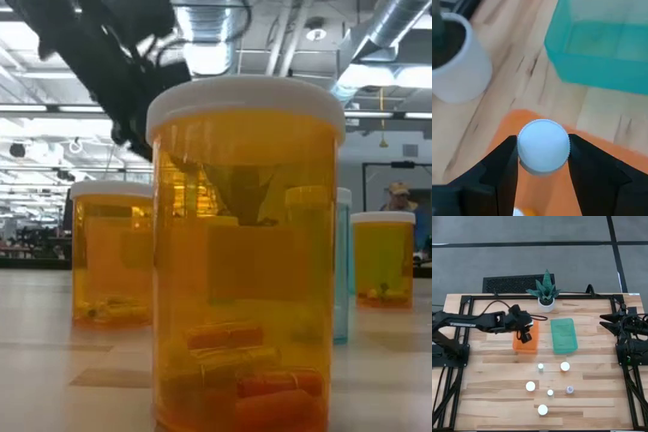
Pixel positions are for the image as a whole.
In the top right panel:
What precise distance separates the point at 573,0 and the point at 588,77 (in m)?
0.114

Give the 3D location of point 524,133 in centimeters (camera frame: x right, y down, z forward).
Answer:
(-0.8, 1.2, 10.1)

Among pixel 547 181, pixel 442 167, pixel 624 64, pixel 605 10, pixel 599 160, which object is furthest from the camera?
pixel 605 10

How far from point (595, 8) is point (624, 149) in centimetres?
21.0

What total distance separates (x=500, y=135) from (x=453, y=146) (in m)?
0.110

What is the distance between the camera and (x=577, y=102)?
261mm

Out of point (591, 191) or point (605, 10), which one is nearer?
point (591, 191)

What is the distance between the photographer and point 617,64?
0.206m

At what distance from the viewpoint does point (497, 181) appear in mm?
61

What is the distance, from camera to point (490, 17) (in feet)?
1.144

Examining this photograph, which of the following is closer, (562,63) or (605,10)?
(562,63)

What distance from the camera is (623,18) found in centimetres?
29.6

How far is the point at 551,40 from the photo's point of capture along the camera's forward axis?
0.238m

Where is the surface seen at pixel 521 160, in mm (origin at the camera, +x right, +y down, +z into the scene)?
(-9, 25, 98)

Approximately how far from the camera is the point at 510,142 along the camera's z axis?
94mm

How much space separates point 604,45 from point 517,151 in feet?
0.800

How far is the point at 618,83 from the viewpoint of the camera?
24.1 centimetres
